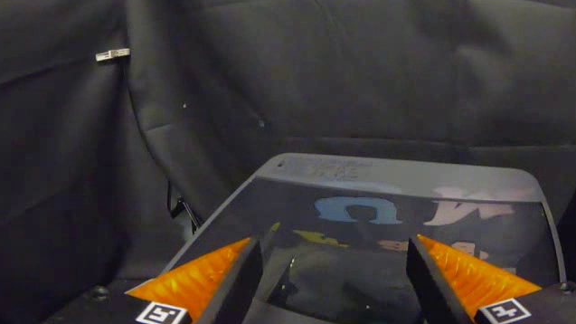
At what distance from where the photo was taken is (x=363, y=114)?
0.632 m

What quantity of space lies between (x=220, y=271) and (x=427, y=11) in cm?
61.3

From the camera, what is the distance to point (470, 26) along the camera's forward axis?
0.455 m

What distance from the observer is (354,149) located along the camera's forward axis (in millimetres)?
680

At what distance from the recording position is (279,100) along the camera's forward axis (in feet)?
2.237

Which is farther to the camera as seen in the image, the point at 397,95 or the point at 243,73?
the point at 243,73

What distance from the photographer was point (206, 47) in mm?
682

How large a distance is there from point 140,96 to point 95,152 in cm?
24.4

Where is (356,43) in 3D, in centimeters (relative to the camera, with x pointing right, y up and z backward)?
(13.8, 28.2, -56.0)

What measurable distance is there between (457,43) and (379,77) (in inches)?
7.50

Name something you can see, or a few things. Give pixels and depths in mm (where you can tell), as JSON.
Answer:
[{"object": "washing machine", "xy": [364, 296]}, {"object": "small clip", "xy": [112, 53], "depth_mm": 712}]

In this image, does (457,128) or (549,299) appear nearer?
(549,299)

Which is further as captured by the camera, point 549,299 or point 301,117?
point 301,117

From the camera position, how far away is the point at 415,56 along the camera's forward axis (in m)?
0.530

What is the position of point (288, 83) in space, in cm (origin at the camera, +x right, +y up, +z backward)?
(-0.1, 20.3, -65.5)

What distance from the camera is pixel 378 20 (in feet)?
1.705

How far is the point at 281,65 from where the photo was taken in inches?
25.18

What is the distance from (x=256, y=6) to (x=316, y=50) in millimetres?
189
